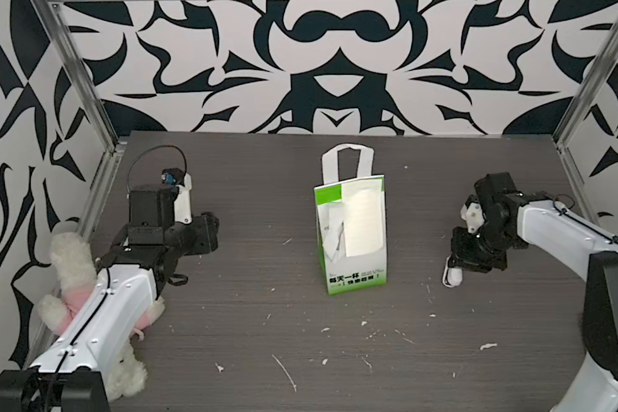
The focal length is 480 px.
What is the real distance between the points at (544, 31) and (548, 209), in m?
0.560
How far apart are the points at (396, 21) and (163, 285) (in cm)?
72.9
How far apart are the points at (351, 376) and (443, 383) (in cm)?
16.5
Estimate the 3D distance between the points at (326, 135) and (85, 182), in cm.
60.7
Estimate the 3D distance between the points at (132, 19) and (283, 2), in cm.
32.3
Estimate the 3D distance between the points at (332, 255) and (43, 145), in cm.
65.9
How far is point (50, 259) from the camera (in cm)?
89.1
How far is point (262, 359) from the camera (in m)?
0.877
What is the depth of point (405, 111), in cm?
121.8
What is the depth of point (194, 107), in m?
1.195
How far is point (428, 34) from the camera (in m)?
1.057
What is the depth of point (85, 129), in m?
1.162
